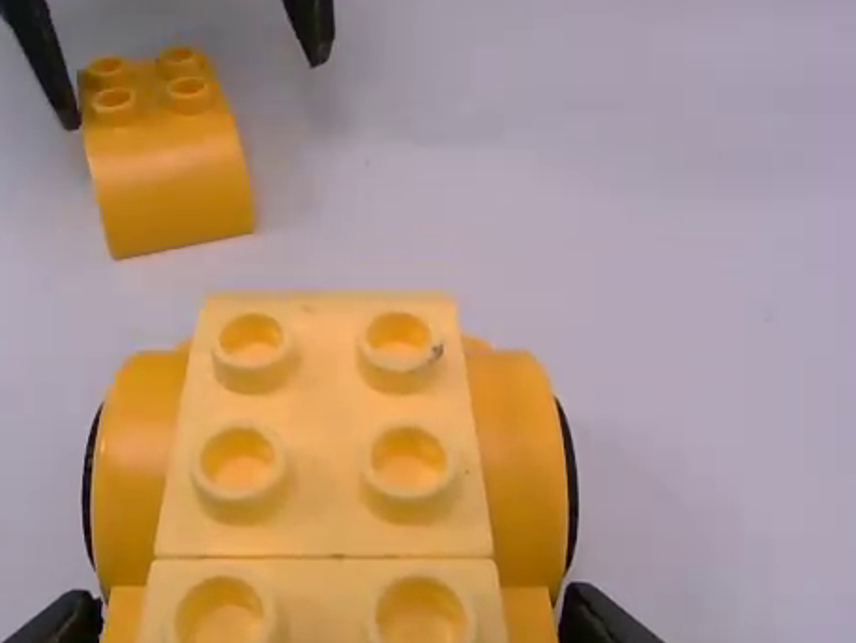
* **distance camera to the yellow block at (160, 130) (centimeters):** 15
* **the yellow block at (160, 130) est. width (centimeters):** 3
